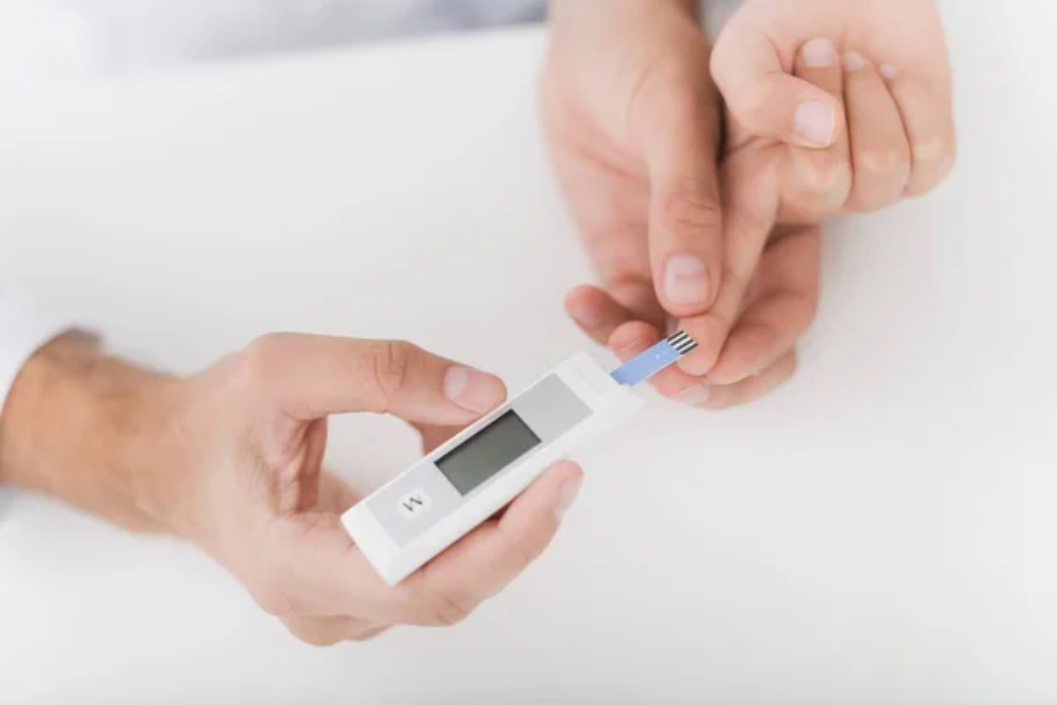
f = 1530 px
What's the z-distance of the spot at 1036,557 from the camera in m? Digits only. 0.544
From where the camera sits, does the glucose meter display screen lie nearer than the spot at 895,295? Yes or no? Yes
Work out which of the white device casing and the spot at 598,205 is closer to the camera. white device casing
If you stretched a string from the white device casing near 504,480 straight to the blue test strip near 654,360, how long would it be in m? Digits only. 0.064
For this image, determine the depth of the blue test strip near 654,360. Report lengths in m. Digits only. 0.471
